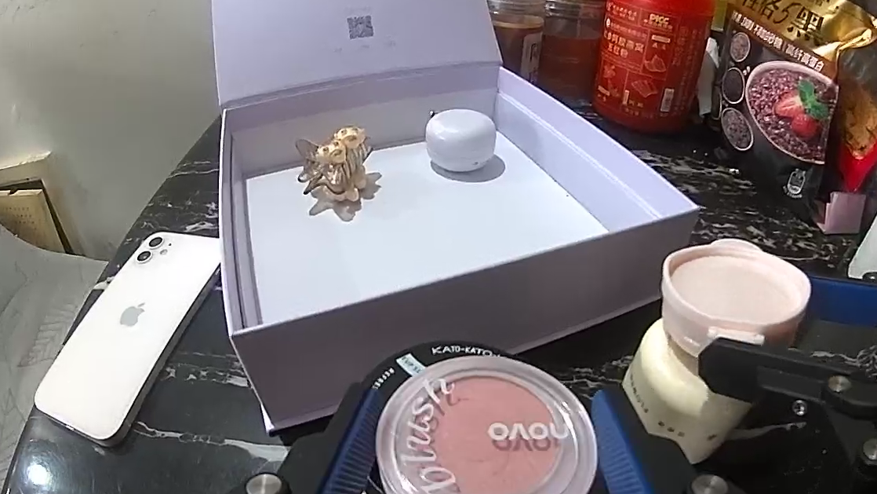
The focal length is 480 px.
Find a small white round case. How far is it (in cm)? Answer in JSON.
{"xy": [461, 140], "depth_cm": 32.0}
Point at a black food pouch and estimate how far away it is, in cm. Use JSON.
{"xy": [810, 58], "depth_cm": 30.0}
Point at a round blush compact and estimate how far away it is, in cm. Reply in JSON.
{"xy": [485, 451], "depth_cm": 11.0}
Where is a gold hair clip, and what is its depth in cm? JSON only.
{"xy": [336, 172], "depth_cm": 28.7}
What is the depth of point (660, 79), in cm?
39.3
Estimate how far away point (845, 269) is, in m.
0.30
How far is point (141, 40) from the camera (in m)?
0.48
